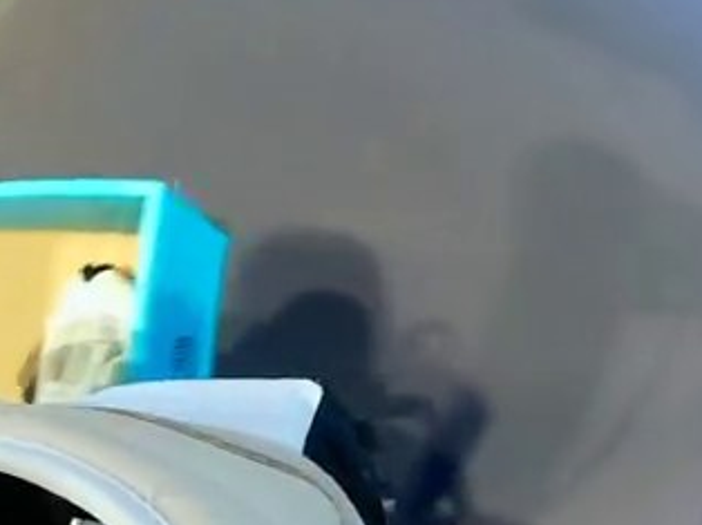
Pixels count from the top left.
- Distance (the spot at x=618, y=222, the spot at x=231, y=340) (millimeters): 349
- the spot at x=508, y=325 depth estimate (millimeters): 365
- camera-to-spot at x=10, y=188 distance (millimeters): 224
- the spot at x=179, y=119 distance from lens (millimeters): 377
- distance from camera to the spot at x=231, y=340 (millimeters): 356
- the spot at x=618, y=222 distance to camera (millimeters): 380
